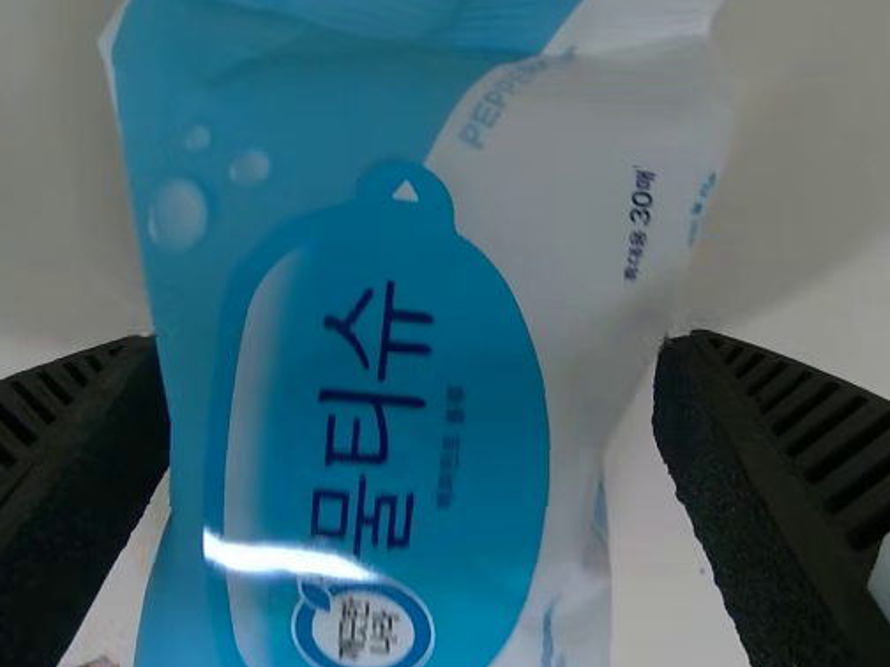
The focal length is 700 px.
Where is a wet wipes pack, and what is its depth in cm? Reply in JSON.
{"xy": [421, 194], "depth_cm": 8.9}
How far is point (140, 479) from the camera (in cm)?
10.0
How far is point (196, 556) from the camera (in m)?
0.097
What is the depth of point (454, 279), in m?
0.089
